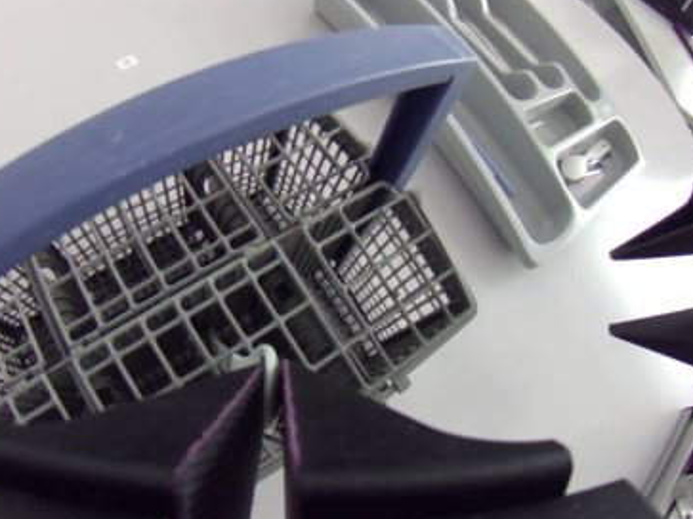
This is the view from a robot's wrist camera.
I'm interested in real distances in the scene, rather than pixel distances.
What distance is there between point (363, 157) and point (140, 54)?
28.4 cm
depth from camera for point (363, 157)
18.3 cm
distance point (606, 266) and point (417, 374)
24.7 cm
